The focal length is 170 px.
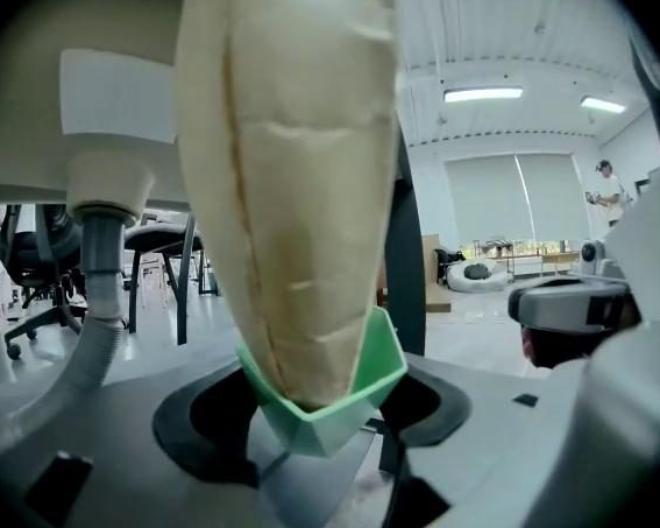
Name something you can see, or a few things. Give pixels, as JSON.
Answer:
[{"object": "basin underside", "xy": [28, 122]}, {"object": "cup", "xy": [335, 408]}]

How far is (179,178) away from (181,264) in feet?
1.66

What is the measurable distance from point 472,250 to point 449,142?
2254mm

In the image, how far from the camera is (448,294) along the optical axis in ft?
7.08

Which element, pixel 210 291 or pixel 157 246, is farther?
pixel 210 291

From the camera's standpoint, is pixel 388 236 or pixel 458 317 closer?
pixel 388 236

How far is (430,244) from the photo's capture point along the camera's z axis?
10.385 feet

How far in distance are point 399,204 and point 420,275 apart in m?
0.12

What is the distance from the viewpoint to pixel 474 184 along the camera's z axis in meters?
2.85

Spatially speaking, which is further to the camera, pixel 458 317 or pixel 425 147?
pixel 425 147

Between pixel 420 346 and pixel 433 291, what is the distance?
241.6cm

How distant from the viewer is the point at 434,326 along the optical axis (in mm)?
1227

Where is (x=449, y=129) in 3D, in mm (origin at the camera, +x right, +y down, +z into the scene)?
(2334, -2566, 2578)

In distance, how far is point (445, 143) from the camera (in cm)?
294.6

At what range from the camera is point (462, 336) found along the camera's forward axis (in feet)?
3.19

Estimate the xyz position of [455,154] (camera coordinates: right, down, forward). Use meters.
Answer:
(2.614, -2.253, 2.908)

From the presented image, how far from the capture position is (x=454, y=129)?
2.56 meters

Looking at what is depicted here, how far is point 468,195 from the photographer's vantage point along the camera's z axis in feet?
9.59
